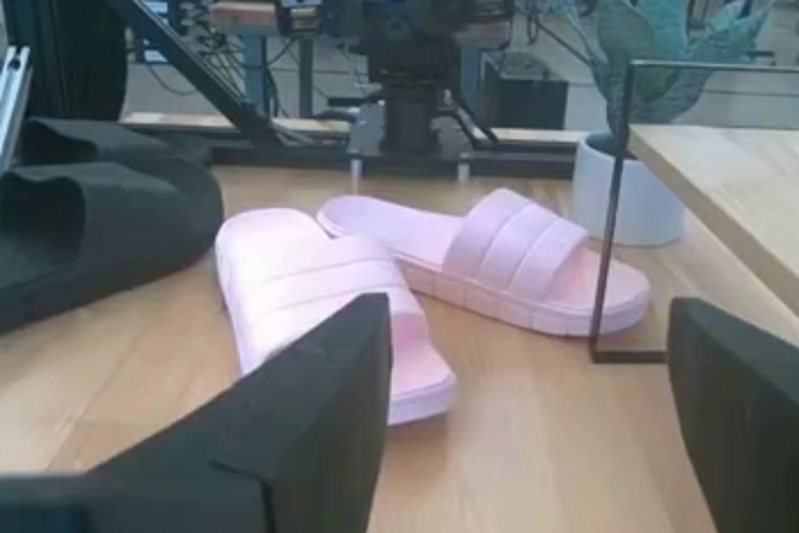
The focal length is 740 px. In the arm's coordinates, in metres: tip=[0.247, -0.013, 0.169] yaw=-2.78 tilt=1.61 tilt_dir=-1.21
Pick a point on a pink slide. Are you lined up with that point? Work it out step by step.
Pink slide: at (502, 259)
Where the gripper would land if lowered vertically: below the image
Offset right in the image ≈ 0.027 m
Offset up in the image ≈ 0.345 m
Image right, in the arm's axes = (cos(yaw), sin(yaw)) = (cos(-2.78), sin(-2.78)) = (-0.935, -0.354)
Image up, in the arm's axes = (-sin(yaw), cos(yaw)) = (0.354, -0.935)
Move = offset right × image right + offset up × image up = 0.027 × (-0.935, -0.354) + 0.345 × (0.354, -0.935) = (0.097, -0.332) m
Target = tip + move = (0.247, -0.013) + (0.097, -0.332) = (0.344, -0.345) m
Length of the move = √(0.097² + (-0.332)²) = 0.346 m
Lined up (within 0.02 m)? 0.346 ≥ 0.02, so no
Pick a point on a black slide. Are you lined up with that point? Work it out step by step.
Black slide: at (106, 225)
Where the gripper would land if lowered vertically: below the image
Offset right in the image ≈ -0.234 m
Offset up in the image ≈ 0.359 m
Image right, in the arm's axes = (cos(yaw), sin(yaw)) = (cos(-2.78), sin(-2.78)) = (-0.935, -0.354)
Image up, in the arm's axes = (-sin(yaw), cos(yaw)) = (0.354, -0.935)
Move = offset right × image right + offset up × image up = -0.234 × (-0.935, -0.354) + 0.359 × (0.354, -0.935) = (0.346, -0.253) m
Target = tip + move = (0.247, -0.013) + (0.346, -0.253) = (0.593, -0.266) m
Length of the move = √(0.346² + (-0.253)²) = 0.429 m
Lined up (within 0.02 m)? 0.429 ≥ 0.02, so no
